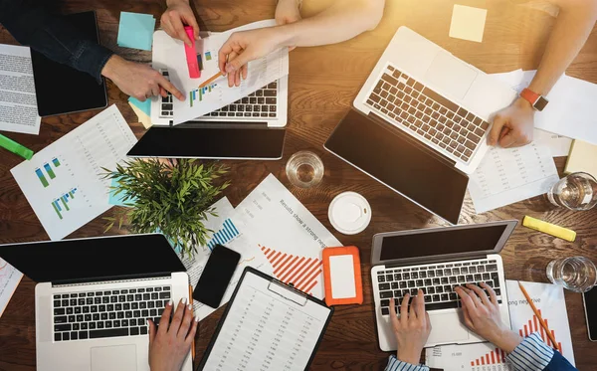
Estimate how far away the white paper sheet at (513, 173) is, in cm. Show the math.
Edges: (467, 188), (554, 161)
Physical size parallel to the image plane ~ 26.7 cm
Size in the image = sqrt((554 - 467)**2 + (188 - 161)**2) = 91 px
Focal length ~ 460 px
Depth = focal length * physical size / size in the image = 460 * 26.7 / 91 = 135.0 cm
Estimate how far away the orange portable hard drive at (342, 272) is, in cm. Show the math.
Edges: (340, 246), (344, 305)
Physical size parallel to the image plane ~ 17.0 cm
Size in the image = sqrt((344 - 340)**2 + (305 - 246)**2) = 59 px
Depth = focal length * physical size / size in the image = 460 * 17.0 / 59 = 132.5 cm
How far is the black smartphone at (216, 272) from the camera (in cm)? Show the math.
Edges: (229, 248), (203, 304)
Physical size parallel to the image plane ~ 17.8 cm
Size in the image = sqrt((229 - 203)**2 + (304 - 248)**2) = 62 px
Depth = focal length * physical size / size in the image = 460 * 17.8 / 62 = 132.1 cm
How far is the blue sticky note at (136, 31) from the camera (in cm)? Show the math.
Edges: (138, 13), (133, 48)
Physical size parallel to the image plane ~ 10.9 cm
Size in the image = sqrt((138 - 133)**2 + (48 - 13)**2) = 35 px
Depth = focal length * physical size / size in the image = 460 * 10.9 / 35 = 143.3 cm
